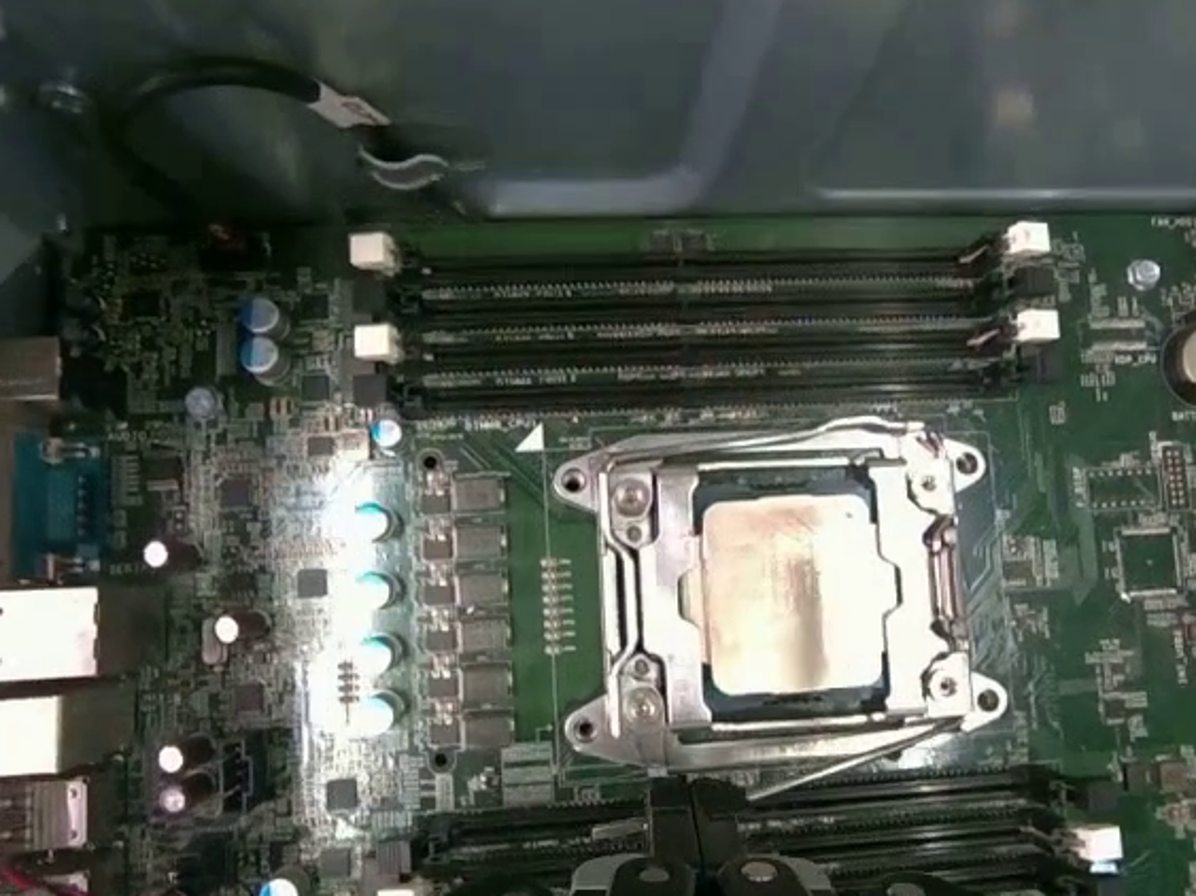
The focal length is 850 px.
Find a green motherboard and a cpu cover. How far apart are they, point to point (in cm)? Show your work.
Green motherboard: at (1175, 612), depth ≈ 20.5 cm
Cpu cover: at (640, 612), depth ≈ 18.8 cm
Offset across the image ≈ 13.1 cm
Depth offset = 20.5 − 18.8 = 1.7 cm
Straight-line distance = √(offset across the image² + depth offset²) = √(13.1² + 1.7²) = 13.2 cm
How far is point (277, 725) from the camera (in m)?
0.183
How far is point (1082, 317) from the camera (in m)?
0.210
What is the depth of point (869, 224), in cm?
20.6
